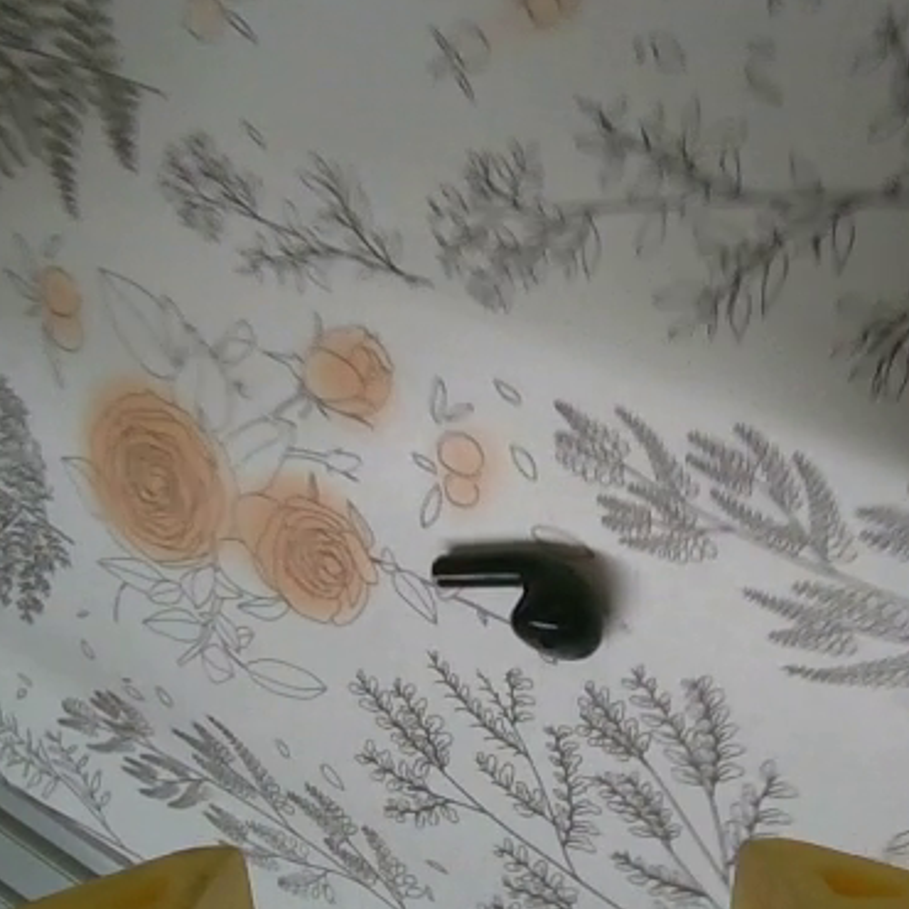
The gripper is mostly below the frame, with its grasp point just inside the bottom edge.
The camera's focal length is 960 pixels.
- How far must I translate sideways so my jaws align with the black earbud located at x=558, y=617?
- From here, 12 millimeters to the right.
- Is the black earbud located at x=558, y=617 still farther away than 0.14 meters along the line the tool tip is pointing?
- No.
